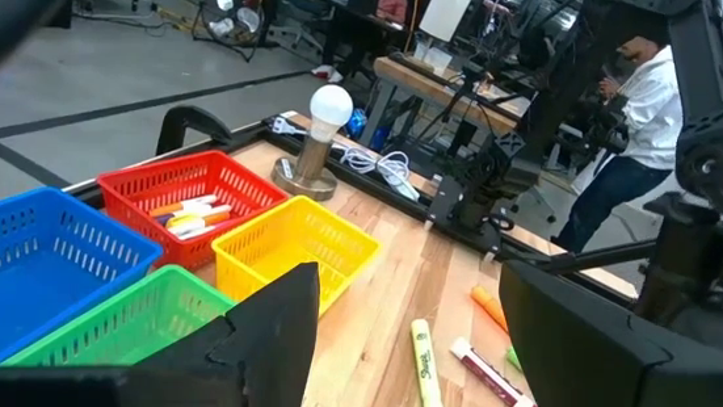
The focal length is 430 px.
Tell me the distance from the viewpoint to the spot at (x=648, y=389). In millimeters, please. Spell it out.
Answer:
Fifty-six millimetres
Which one is closer up, the spot at (x=288, y=335) or the spot at (x=15, y=121)?
Answer:
The spot at (x=288, y=335)
Tell which is farther away: the spot at (x=70, y=55) or the spot at (x=365, y=377).
Answer:
The spot at (x=70, y=55)
